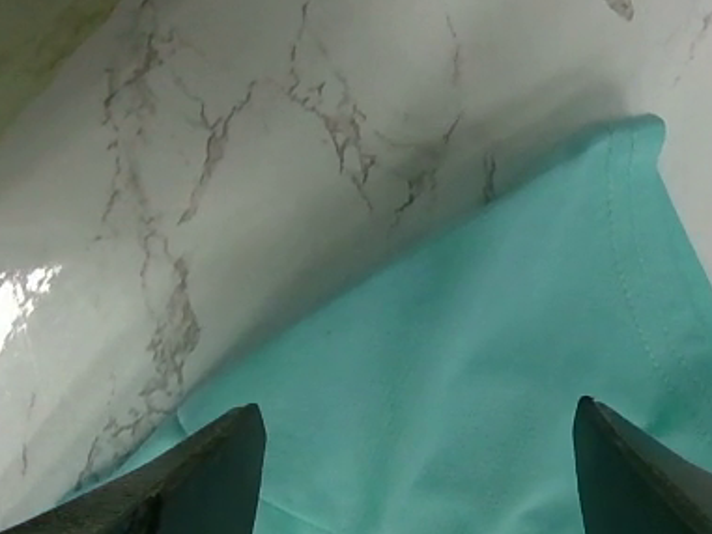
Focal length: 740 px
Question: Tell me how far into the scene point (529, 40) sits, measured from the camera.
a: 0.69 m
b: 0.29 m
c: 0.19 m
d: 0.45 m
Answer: c

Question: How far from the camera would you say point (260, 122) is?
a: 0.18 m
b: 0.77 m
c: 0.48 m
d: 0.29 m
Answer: a

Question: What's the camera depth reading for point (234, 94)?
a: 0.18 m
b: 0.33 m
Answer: a

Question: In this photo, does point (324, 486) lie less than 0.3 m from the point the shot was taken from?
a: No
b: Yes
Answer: b

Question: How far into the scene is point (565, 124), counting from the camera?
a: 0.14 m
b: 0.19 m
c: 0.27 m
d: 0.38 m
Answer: b

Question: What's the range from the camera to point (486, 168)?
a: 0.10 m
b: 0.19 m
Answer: b

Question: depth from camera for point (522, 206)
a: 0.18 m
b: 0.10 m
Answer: a

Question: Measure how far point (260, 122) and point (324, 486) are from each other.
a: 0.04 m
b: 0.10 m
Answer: b

